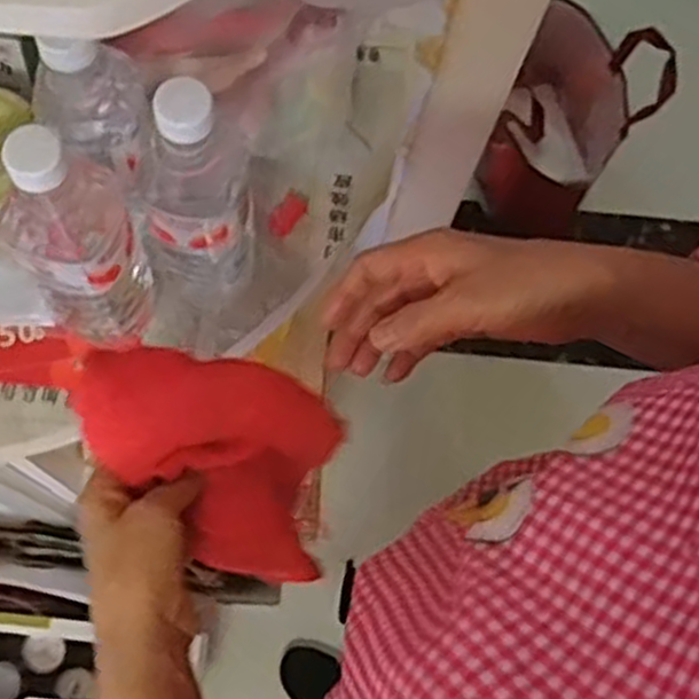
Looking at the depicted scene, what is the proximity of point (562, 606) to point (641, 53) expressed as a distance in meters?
1.270

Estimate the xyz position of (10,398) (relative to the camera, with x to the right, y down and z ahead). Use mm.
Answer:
(-238, 34, 636)

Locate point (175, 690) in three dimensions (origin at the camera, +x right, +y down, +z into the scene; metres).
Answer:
(-0.078, 0.153, 0.408)

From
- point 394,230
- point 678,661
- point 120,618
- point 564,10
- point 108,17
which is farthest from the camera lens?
point 564,10

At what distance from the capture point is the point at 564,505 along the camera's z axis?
1.005 ft

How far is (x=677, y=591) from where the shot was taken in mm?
254

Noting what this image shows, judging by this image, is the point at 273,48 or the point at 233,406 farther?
the point at 273,48

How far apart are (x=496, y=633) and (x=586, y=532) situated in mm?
44

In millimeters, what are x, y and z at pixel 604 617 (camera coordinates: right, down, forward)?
(72, 76, 266)

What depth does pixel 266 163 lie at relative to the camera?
0.700 metres

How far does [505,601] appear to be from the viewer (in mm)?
289

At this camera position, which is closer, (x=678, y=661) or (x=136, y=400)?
(x=678, y=661)

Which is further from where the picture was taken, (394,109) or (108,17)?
(394,109)

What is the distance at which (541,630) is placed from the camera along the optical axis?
0.902 feet

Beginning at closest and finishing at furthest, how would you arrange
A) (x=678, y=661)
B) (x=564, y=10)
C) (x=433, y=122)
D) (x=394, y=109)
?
(x=678, y=661), (x=394, y=109), (x=433, y=122), (x=564, y=10)

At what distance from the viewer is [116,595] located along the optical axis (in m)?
0.410

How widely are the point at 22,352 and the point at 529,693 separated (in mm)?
489

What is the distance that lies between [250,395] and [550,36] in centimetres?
121.0

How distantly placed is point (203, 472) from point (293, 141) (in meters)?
0.294

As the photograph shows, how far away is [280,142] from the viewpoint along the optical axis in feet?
2.205

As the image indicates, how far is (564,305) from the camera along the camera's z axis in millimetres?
455

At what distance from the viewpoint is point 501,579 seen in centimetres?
29.8

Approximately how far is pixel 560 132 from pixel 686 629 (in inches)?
57.22
